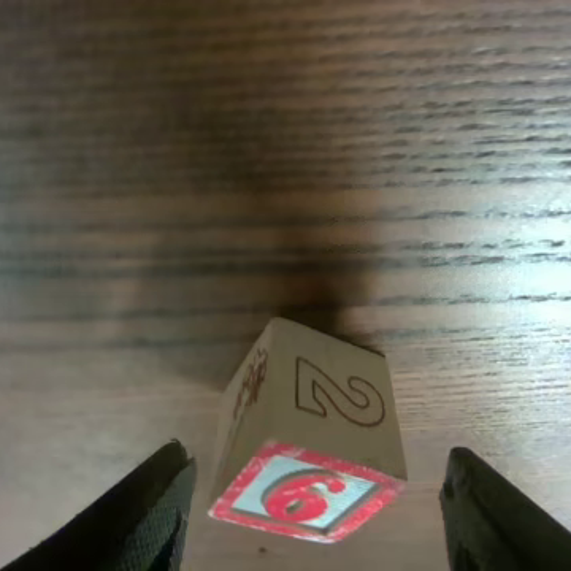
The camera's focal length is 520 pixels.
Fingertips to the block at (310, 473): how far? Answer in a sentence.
The block at (310, 473) is located 0.5 centimeters from the end effector's fingertips.

